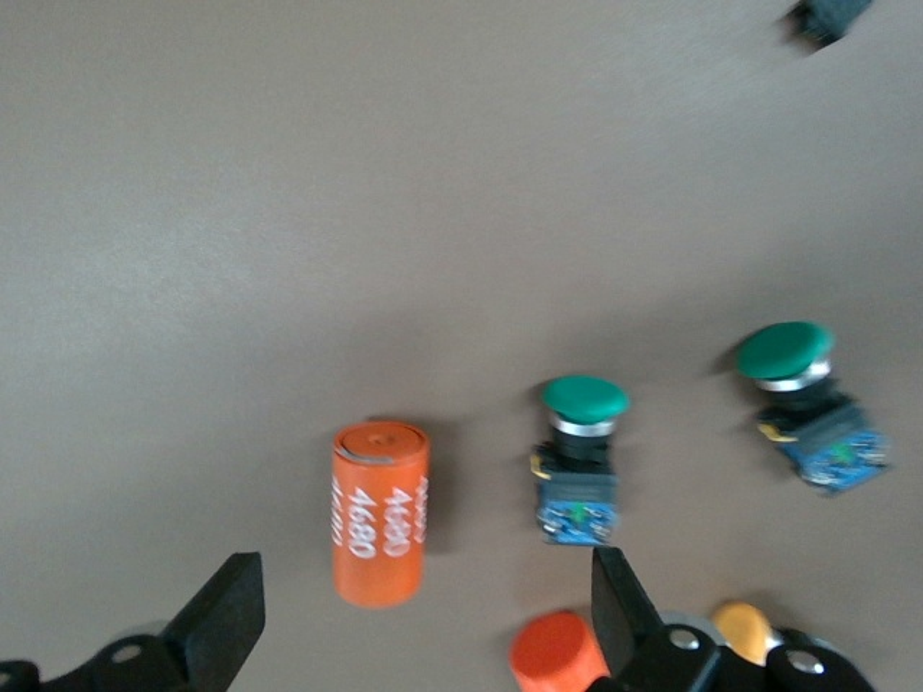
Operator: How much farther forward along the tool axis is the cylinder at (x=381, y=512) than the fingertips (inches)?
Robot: 3.5 inches.
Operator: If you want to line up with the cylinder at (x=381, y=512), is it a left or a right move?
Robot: Left.
